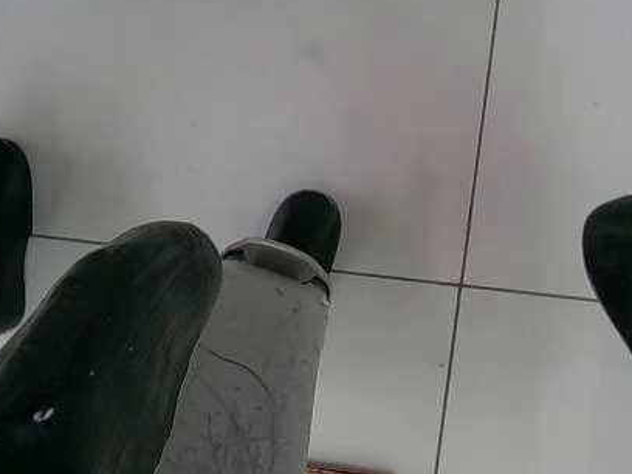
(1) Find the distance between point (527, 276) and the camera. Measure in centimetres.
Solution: 62.1 cm
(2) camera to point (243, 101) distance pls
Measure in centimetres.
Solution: 62.0 cm
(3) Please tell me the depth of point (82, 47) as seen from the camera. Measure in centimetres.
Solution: 62.5 cm
